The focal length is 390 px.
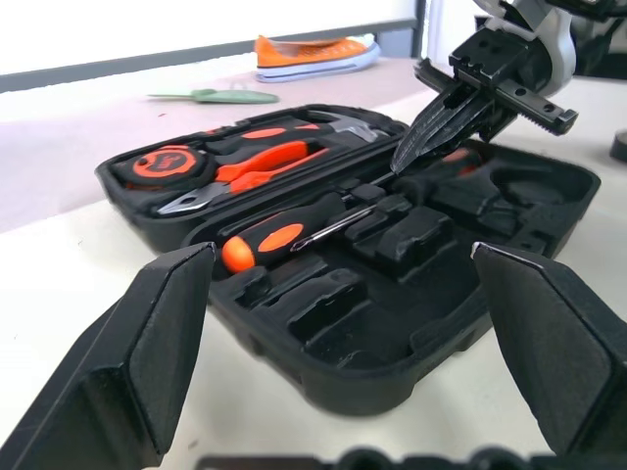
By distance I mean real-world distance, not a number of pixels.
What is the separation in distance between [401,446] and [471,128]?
0.669 ft

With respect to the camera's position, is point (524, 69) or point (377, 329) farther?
point (524, 69)

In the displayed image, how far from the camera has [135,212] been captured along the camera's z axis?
0.217 metres

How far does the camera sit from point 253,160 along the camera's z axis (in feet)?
0.871

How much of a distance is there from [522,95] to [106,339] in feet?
0.840

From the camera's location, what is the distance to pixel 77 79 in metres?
0.649

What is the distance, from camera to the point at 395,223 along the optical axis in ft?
0.716

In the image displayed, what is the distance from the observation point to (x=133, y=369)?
6.0 cm

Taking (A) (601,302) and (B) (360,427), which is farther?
(B) (360,427)

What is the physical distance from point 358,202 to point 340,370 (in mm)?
129

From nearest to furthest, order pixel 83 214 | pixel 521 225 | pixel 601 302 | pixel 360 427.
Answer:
pixel 601 302 → pixel 360 427 → pixel 521 225 → pixel 83 214

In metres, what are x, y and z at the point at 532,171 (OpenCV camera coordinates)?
(0.143, -0.043, 0.252)

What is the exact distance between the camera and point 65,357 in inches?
2.36

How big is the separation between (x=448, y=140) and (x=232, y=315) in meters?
0.184

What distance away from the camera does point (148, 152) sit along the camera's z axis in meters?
0.291

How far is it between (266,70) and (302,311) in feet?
1.839

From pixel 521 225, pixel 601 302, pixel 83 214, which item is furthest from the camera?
pixel 83 214

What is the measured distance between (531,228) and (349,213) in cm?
9.5

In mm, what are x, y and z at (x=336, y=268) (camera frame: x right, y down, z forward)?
(11, 16, 190)

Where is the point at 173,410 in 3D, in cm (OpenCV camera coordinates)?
(-2.7, 3.3, 7.3)

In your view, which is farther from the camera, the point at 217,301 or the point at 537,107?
the point at 537,107

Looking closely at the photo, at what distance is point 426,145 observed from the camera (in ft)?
0.829

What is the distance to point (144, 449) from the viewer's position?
0.066 meters
